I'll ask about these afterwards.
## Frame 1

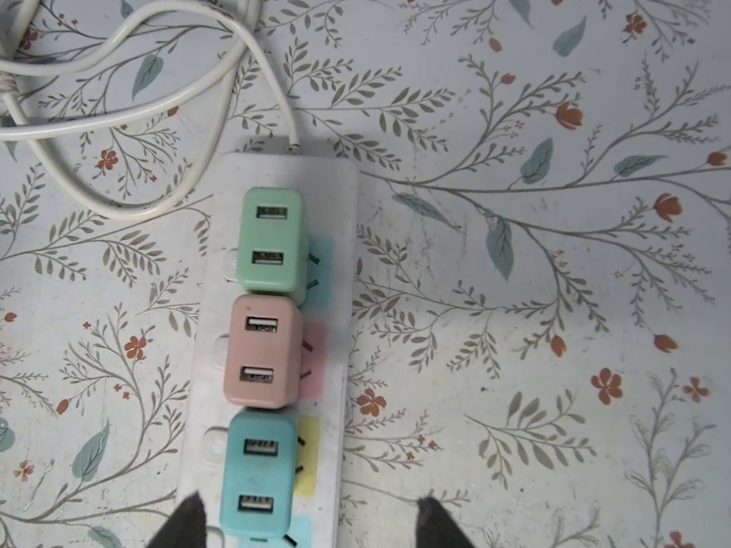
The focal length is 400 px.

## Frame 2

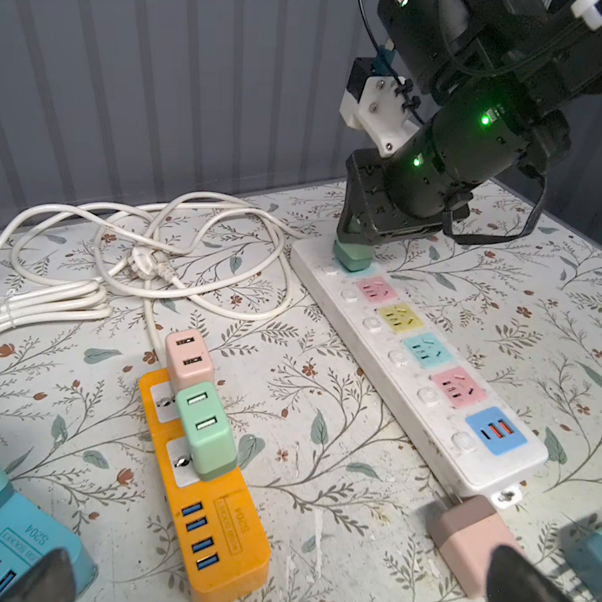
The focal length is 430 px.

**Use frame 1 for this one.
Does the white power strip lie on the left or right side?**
left

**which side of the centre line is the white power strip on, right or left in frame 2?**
right

